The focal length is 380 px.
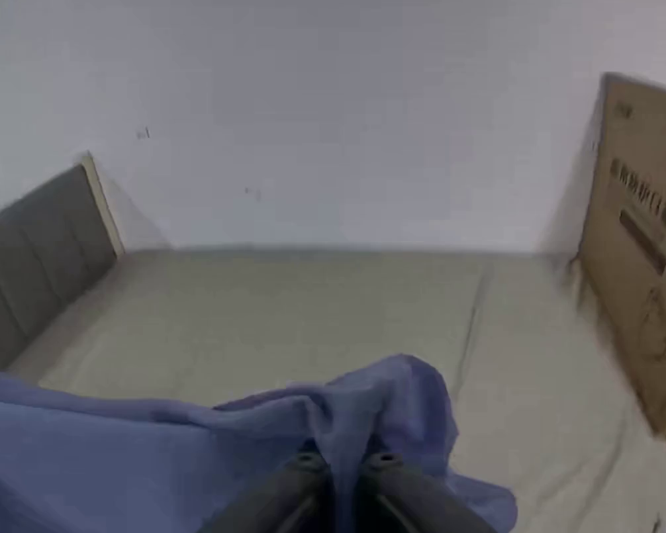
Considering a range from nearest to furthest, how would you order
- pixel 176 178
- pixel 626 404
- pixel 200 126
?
pixel 626 404
pixel 200 126
pixel 176 178

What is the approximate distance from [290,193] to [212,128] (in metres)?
0.291

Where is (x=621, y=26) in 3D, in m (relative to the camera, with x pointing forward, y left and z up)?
(0.591, -0.673, 0.578)

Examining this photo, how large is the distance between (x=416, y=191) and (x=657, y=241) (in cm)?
59.3

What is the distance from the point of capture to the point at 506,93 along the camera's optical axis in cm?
77.0

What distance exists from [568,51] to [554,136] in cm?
21.5

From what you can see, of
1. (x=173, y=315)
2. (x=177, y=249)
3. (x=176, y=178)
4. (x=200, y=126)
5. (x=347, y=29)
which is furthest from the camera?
(x=177, y=249)

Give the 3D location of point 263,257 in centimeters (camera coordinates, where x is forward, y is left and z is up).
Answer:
(107.2, 20.1, 2.5)

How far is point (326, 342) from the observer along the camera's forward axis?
743 mm

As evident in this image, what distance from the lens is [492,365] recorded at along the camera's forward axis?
2.085 feet

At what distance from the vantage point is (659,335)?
485mm

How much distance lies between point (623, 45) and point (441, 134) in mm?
531

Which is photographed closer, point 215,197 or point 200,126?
point 200,126

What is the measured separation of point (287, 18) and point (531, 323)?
89.2 cm

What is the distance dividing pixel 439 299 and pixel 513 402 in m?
0.313

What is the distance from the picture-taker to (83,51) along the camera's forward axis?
2.933ft

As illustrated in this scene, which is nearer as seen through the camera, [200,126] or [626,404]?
[626,404]

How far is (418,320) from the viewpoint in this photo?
30.37 inches

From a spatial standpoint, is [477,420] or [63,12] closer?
[477,420]

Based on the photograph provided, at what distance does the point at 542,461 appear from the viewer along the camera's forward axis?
45.4 centimetres

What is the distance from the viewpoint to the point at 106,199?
1.177 meters

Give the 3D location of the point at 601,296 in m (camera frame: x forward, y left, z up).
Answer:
(0.747, -0.640, -0.064)

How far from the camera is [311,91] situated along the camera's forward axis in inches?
34.33
